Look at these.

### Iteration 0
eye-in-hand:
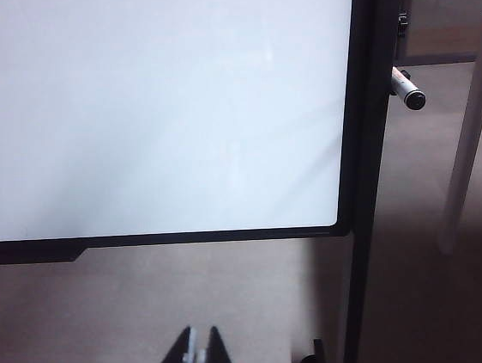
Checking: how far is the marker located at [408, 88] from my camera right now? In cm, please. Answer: 34.9 centimeters
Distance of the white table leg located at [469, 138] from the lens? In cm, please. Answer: 109.4 centimeters
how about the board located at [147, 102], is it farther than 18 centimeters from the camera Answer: Yes
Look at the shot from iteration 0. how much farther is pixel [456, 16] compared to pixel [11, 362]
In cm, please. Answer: 153.9 centimeters
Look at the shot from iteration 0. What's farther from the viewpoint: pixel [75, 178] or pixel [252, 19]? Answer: Pixel [75, 178]

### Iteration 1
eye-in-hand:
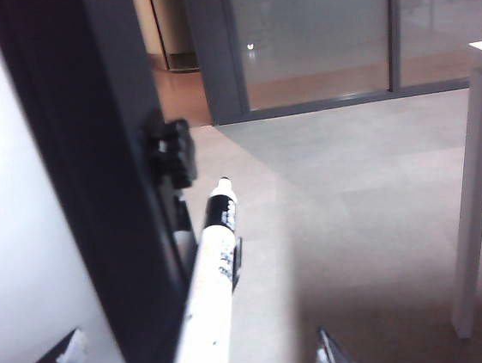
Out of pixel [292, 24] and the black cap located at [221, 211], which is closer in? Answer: The black cap located at [221, 211]
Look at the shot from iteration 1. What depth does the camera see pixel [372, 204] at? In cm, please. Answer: 165.9 centimeters

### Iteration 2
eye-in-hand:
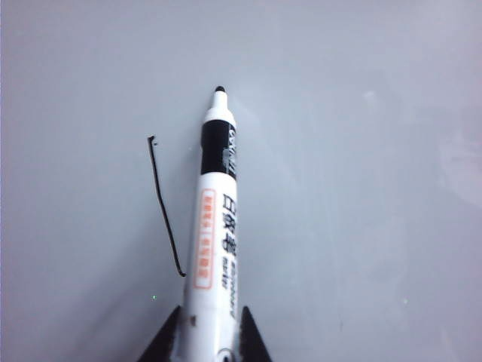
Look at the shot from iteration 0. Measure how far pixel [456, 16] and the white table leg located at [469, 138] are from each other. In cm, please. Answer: 207.5 centimeters
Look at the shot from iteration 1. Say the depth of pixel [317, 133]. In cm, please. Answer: 241.0 centimeters
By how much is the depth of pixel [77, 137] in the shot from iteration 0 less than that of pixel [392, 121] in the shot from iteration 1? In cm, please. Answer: 198.9 centimeters
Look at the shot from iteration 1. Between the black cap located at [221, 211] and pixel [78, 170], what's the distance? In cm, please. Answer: 6.7 centimeters
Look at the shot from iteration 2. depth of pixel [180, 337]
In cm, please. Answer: 8.4 centimeters
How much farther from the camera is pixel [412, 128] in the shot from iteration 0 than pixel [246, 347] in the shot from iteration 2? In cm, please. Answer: 206.2 centimeters
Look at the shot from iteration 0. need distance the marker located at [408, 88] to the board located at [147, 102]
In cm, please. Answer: 24.4 centimeters
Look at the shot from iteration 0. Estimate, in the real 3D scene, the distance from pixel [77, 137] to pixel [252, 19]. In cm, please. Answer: 21.4 centimeters
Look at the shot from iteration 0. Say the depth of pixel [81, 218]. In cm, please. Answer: 46.1 centimeters
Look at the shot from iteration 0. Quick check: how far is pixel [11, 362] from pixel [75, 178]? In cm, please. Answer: 103.1 centimeters
